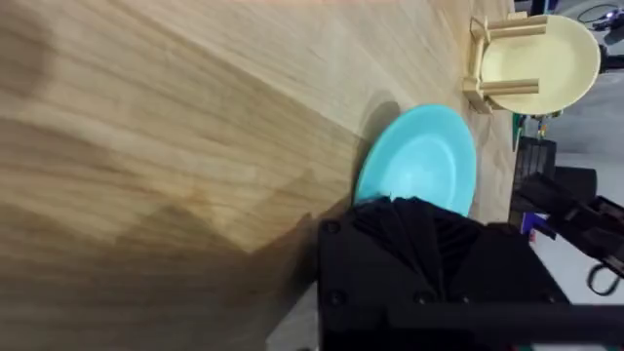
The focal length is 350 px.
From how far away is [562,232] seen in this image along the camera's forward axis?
43.7 cm

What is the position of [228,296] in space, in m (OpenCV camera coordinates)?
(-0.028, 0.040, 0.122)

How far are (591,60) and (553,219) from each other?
0.621 ft

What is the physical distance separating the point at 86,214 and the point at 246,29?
0.239 ft

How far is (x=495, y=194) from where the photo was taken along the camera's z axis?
792mm

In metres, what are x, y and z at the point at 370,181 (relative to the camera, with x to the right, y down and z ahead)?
(0.035, 0.002, 0.204)

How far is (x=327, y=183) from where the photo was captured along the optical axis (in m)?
0.169

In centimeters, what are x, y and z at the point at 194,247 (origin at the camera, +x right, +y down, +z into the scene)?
(-3.5, 2.0, 10.7)

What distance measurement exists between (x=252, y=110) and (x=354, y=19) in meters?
0.087

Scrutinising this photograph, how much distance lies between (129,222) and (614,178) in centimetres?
348.3

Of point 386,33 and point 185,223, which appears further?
point 386,33

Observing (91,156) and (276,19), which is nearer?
(91,156)

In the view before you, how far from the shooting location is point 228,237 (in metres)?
0.119

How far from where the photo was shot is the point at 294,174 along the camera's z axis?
14.7 cm

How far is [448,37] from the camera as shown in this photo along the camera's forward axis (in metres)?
0.326

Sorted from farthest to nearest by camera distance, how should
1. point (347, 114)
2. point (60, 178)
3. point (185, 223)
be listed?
point (347, 114) → point (185, 223) → point (60, 178)

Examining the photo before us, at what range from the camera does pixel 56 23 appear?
7.2 centimetres

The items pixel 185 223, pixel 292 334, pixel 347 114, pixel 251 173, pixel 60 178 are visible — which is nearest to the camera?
pixel 60 178

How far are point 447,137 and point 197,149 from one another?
0.553 feet

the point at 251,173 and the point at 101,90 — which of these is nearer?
the point at 101,90

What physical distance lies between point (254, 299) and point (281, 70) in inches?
3.40

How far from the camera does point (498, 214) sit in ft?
2.882

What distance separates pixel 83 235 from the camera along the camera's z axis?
0.080 meters
